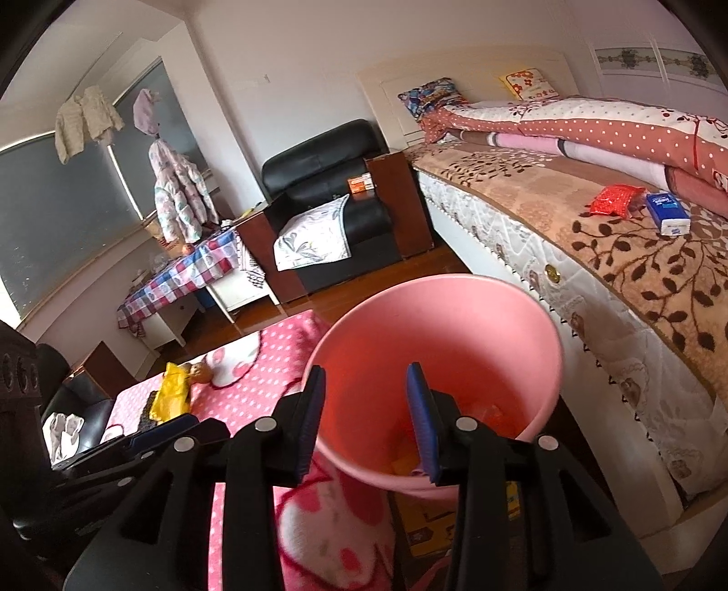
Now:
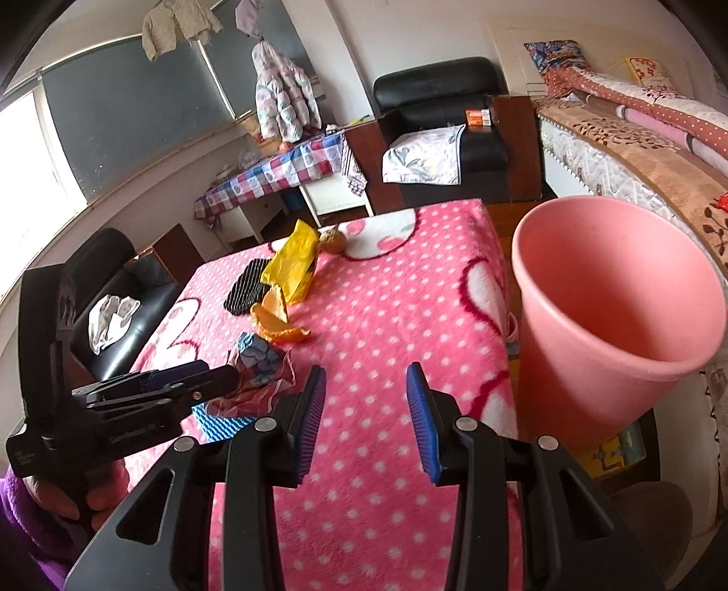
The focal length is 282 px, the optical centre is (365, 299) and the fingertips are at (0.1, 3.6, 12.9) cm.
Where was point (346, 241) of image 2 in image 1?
[212, 370]
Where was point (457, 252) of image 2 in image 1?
[282, 375]
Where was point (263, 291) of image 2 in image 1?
[157, 423]
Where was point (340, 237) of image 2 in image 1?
[205, 369]
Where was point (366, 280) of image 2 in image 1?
[223, 408]
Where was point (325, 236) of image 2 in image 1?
[193, 370]
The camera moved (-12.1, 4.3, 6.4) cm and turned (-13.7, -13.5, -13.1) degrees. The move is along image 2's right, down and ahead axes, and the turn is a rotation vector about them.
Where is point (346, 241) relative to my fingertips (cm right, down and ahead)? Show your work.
Match in image 1: (212, 370)
Lens distortion: too large to triangulate
Depth ~ 36.4 cm
Right of the camera ~ -2.4 cm
Down from the camera ~ -7.7 cm
Offset = (right, down, depth) - fingertips = (-2.4, -7.7, 36.4) - (0.1, 3.6, 12.9) = (-2.5, -11.3, 23.5) cm
Would closing now pinch that exact spot? no
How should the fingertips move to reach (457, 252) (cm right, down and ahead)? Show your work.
Match in image 1: (282, 375)
Lens distortion: too large to triangulate
Depth ~ 26.6 cm
Right of the camera ~ 9.2 cm
Down from the camera ~ -4.8 cm
Offset = (right, down, depth) - fingertips = (9.2, -4.8, 26.6) - (0.1, 3.6, 12.9) = (9.1, -8.4, 13.7) cm
Would closing now pinch that exact spot? no
